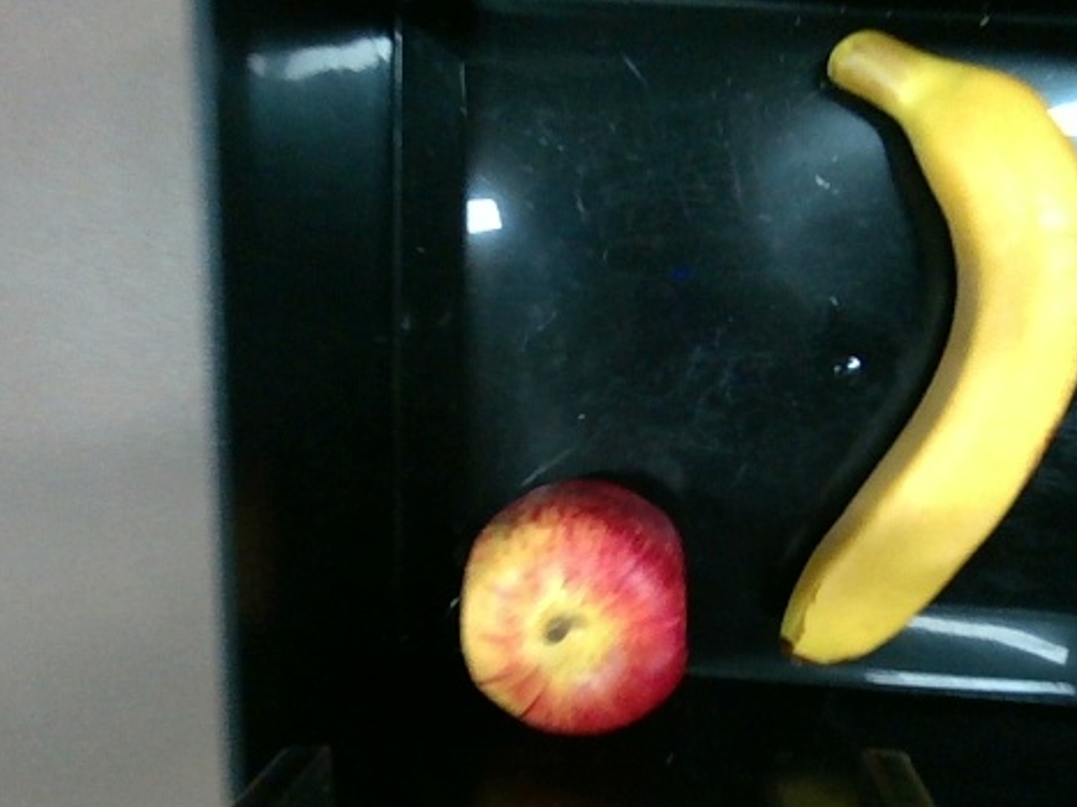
<question>Is it wrong to say the plain yellow banana isn't to the right of the red apple?</question>
<answer>yes</answer>
<question>If y increases upward from the bottom of the image, is the y of the red apple minus the y of the plain yellow banana positive or negative?</question>
<answer>negative</answer>
<question>If the image's left-right axis were kept as is, which side of the red apple would the plain yellow banana be on: left or right?</question>
<answer>right</answer>
<question>Which is nearer to bumping into the bottom border of the picture: the plain yellow banana or the red apple?</question>
<answer>the red apple</answer>
